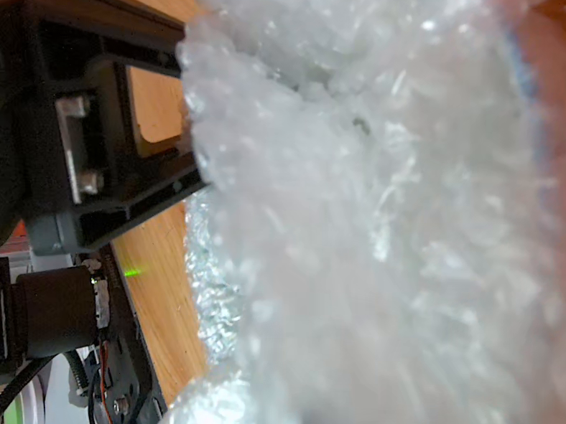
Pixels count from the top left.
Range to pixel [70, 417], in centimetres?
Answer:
57.0
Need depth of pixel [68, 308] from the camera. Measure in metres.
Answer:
0.398
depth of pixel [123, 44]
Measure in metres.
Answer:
0.133
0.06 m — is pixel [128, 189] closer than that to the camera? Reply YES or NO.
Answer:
NO
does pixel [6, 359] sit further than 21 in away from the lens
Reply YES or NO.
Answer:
NO
